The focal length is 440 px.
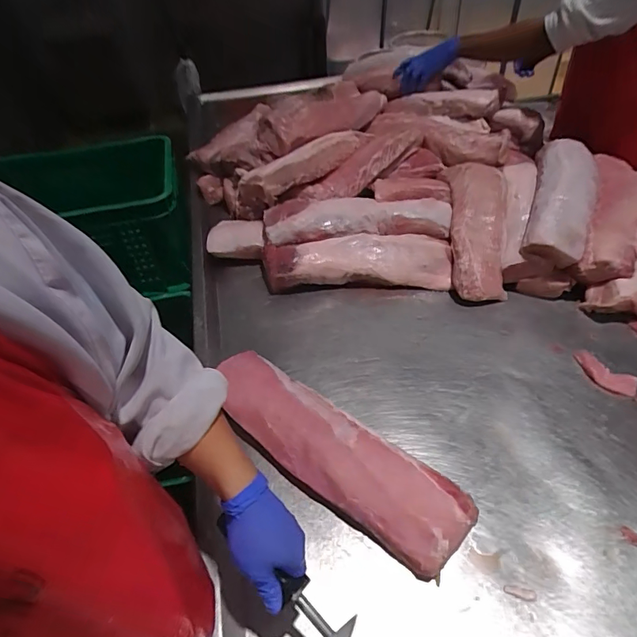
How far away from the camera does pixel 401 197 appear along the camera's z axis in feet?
3.48

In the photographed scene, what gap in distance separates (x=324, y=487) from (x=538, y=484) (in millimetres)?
316

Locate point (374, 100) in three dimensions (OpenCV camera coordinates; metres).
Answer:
(0.162, -0.627, 1.258)

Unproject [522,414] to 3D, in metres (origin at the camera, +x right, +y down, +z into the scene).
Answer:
(0.337, 0.160, 0.725)

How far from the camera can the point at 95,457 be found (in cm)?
29.5

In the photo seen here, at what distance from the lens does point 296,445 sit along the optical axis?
0.65m

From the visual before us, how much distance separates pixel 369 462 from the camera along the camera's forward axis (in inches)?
24.03

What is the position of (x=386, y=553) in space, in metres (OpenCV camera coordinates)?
(0.090, 0.310, 0.577)

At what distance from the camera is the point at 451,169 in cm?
107.7

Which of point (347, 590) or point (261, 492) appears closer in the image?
point (261, 492)

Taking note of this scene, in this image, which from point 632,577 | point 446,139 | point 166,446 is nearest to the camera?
point 166,446

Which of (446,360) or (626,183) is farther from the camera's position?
(626,183)

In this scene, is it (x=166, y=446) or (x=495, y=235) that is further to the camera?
(x=495, y=235)

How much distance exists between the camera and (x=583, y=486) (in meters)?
0.63

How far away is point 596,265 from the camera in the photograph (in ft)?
2.83

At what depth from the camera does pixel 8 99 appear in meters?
1.59

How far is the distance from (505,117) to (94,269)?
1186 mm

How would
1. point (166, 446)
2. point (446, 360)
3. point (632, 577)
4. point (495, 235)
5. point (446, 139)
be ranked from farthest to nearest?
point (446, 139), point (495, 235), point (446, 360), point (632, 577), point (166, 446)

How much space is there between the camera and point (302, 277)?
3.155 feet

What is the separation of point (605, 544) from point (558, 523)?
5.6 centimetres

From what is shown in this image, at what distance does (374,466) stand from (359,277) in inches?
18.70

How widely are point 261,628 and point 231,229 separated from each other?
0.80 meters

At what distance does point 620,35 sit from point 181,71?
2208 mm
